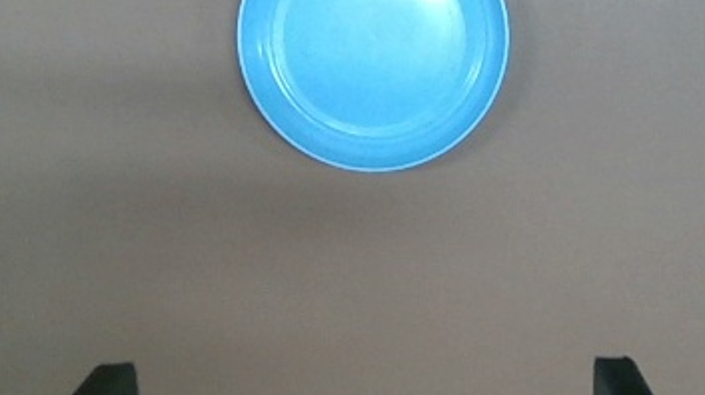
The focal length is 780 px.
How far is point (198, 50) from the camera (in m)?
0.58
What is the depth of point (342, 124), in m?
0.58
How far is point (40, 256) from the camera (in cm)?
60.8
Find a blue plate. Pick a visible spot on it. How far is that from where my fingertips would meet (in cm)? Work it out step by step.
Where the fingertips would meet: pixel (367, 374), depth ≈ 16.4 cm
Blue plate: pixel (370, 30), depth ≈ 57.4 cm
Forward = object depth - fingertip depth = 57.4 - 16.4 = 41.0 cm
Right of the fingertips ≈ -2.4 cm
Down from the fingertips ≈ -10.6 cm
Distance = √(forward² + right² + down²) = √(41.0² + (-2.4)² + (-10.6)²) = 42.4 cm
